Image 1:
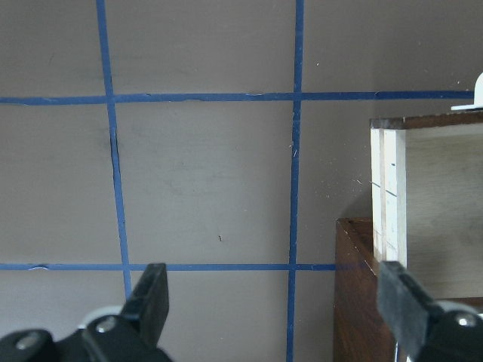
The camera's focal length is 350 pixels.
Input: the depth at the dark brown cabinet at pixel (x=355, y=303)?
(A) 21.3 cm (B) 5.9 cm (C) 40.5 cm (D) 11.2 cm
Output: (C) 40.5 cm
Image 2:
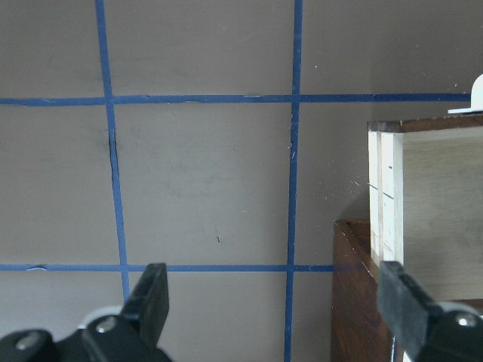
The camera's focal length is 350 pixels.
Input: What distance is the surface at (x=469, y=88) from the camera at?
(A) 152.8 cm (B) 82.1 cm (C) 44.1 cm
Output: (C) 44.1 cm
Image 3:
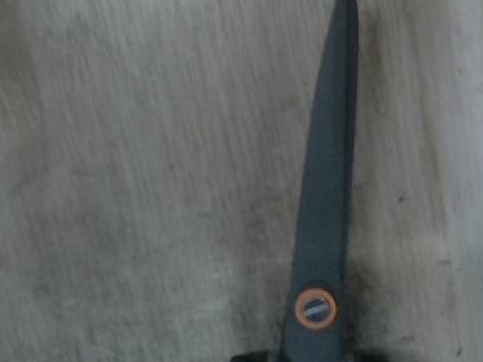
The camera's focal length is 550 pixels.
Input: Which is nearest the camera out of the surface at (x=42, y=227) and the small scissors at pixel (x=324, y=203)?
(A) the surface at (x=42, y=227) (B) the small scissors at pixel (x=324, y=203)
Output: (B) the small scissors at pixel (x=324, y=203)
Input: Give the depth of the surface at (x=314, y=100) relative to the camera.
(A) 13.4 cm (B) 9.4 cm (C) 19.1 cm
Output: (A) 13.4 cm
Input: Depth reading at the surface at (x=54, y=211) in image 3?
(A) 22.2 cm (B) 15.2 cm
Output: (B) 15.2 cm
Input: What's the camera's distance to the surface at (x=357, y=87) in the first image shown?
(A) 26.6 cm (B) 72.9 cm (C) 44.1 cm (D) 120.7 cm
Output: (C) 44.1 cm
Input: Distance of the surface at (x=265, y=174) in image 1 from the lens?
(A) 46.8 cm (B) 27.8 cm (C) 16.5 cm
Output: (A) 46.8 cm
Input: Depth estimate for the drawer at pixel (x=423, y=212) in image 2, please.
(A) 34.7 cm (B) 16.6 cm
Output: (A) 34.7 cm
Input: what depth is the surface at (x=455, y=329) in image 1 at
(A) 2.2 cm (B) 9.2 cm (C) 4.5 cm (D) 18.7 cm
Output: (B) 9.2 cm
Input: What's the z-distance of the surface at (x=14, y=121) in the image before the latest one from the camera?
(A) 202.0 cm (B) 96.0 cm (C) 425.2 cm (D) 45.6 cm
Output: (D) 45.6 cm
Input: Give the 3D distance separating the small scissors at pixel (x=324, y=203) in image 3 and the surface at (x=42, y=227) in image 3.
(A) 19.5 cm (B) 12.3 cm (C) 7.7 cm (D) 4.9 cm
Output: (C) 7.7 cm
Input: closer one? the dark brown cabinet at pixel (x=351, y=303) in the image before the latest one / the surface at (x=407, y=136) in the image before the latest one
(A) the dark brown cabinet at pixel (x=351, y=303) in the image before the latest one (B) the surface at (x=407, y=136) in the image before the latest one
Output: (B) the surface at (x=407, y=136) in the image before the latest one
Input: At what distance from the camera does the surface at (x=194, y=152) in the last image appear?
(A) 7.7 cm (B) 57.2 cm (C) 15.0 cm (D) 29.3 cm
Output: (C) 15.0 cm
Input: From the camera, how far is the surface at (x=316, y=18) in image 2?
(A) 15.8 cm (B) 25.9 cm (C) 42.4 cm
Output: (C) 42.4 cm
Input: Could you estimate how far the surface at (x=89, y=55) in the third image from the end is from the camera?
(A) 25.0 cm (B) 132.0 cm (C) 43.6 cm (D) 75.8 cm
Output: (C) 43.6 cm
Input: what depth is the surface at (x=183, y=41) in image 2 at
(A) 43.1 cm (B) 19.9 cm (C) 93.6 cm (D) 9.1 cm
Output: (A) 43.1 cm
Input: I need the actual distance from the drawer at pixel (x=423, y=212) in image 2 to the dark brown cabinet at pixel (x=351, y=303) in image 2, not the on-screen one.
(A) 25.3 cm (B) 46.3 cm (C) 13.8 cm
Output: (C) 13.8 cm
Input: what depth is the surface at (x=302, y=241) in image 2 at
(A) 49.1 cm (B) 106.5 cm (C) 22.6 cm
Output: (A) 49.1 cm
